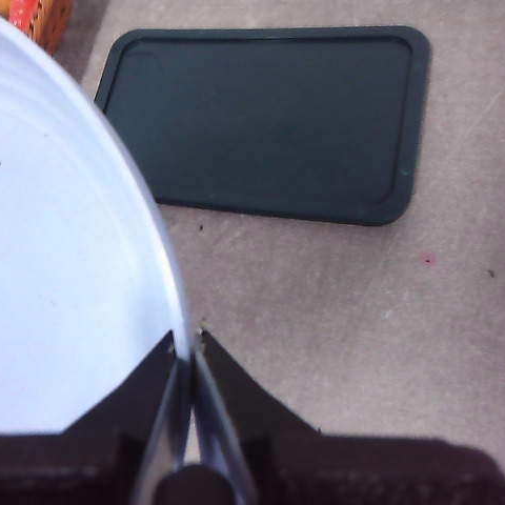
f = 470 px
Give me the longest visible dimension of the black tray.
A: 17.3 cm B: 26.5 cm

B

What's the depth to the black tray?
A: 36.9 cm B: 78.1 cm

A

